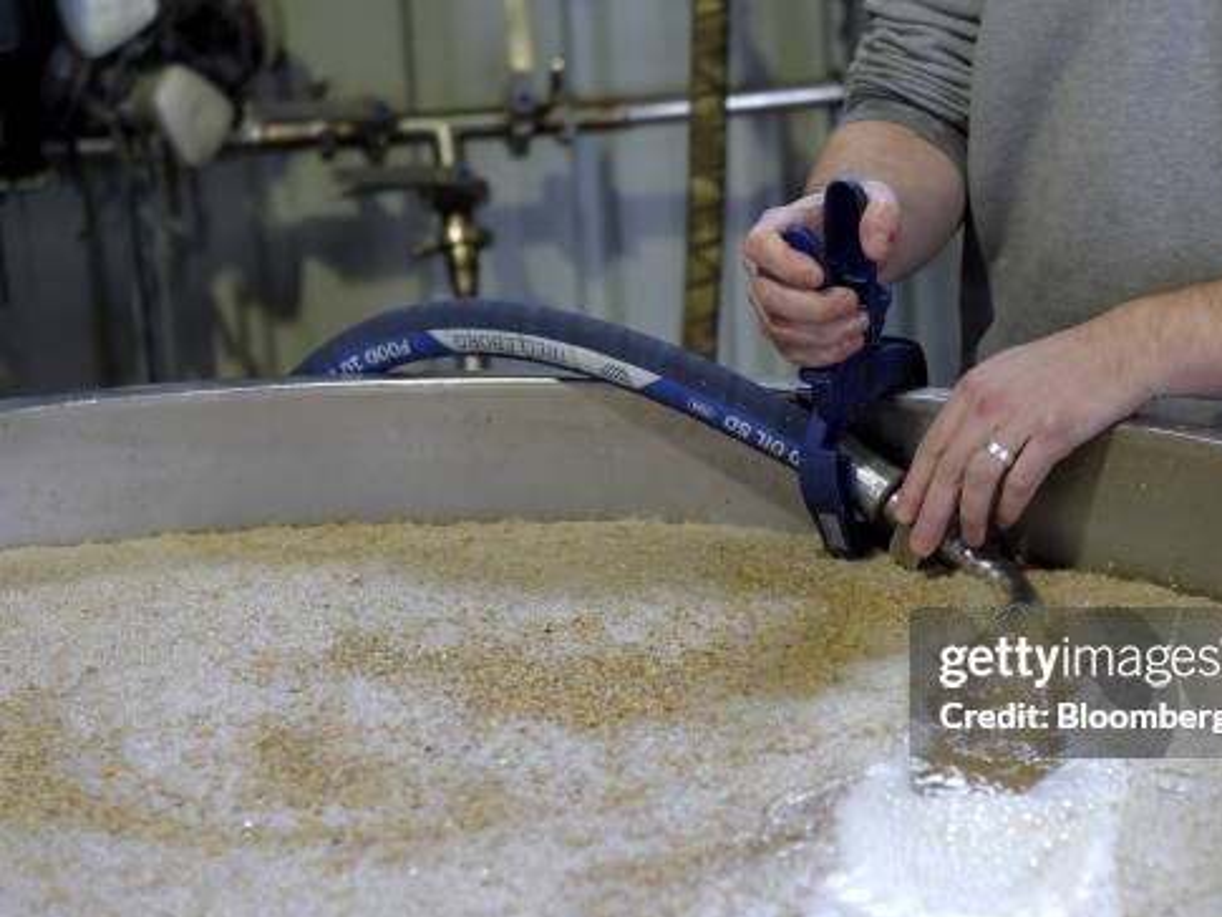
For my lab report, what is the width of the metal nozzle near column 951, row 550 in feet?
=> 0.1
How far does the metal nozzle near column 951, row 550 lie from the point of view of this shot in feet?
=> 4.8
